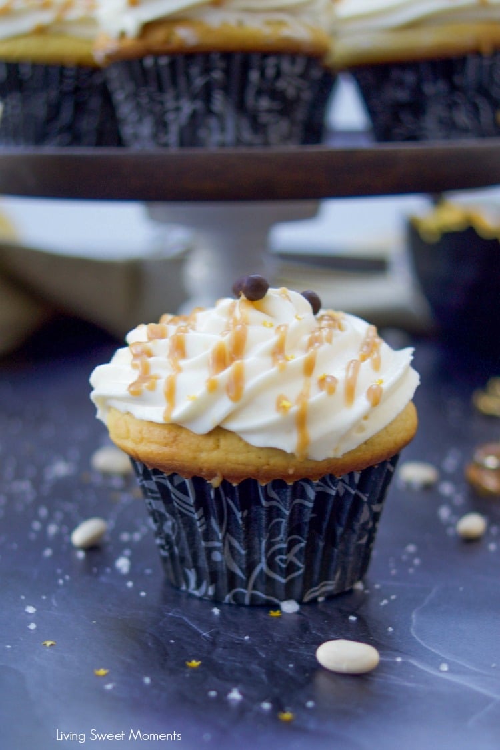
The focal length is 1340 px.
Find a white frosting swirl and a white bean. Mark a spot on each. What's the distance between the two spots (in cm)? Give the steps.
White frosting swirl: at (261, 374), depth ≈ 30.2 cm
White bean: at (347, 656), depth ≈ 29.3 cm
Gap across the image ≈ 6.4 cm
Depth gap = 30.2 − 29.3 = 0.9 cm
Total distance = √(gap across the image² + depth gap²) = √(6.4² + 0.9²) = 6.5 cm
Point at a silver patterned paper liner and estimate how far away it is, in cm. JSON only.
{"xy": [265, 534], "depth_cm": 31.7}
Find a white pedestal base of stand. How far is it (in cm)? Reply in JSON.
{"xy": [227, 241], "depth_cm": 45.5}
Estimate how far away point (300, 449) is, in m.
0.298
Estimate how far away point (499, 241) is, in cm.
51.0
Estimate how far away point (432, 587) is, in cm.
33.5
